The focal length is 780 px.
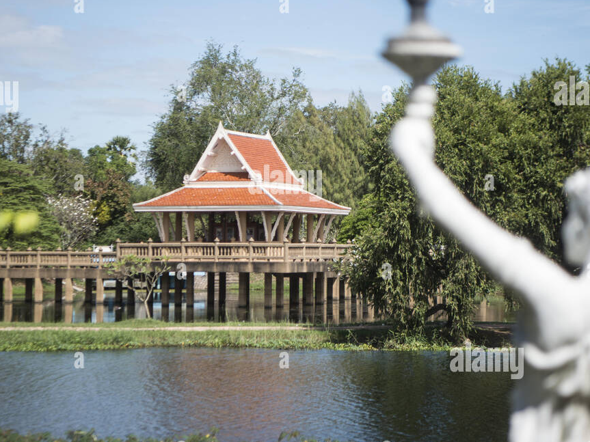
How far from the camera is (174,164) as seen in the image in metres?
58.9

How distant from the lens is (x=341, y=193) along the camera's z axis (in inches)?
2200

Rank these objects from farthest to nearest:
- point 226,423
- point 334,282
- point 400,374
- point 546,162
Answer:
point 334,282 → point 546,162 → point 400,374 → point 226,423

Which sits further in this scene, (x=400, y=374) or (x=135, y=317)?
(x=135, y=317)

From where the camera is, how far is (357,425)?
1621 centimetres

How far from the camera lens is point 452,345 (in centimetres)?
2677

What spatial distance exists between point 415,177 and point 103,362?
22.2 m

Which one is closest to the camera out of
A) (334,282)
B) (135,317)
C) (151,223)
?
(135,317)

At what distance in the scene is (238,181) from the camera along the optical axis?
43.4 metres

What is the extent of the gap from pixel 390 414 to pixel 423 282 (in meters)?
10.1

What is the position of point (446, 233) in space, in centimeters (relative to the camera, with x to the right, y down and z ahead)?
(513, 44, 2666)

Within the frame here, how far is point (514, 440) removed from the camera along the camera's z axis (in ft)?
10.2

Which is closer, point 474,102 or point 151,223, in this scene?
point 474,102

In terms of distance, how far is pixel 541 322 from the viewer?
297 centimetres

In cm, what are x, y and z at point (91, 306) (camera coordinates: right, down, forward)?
(-1158, 487, 4458)

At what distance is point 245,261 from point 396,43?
113 feet

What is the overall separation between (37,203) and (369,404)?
36020mm

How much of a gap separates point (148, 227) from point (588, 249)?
188 feet

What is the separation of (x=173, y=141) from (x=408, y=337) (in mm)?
35868

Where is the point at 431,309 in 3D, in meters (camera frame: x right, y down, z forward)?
(4.77, 3.11, 27.56)

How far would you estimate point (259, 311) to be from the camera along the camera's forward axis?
41016mm

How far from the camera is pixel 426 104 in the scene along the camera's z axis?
3.26m

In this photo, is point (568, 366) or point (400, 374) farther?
point (400, 374)
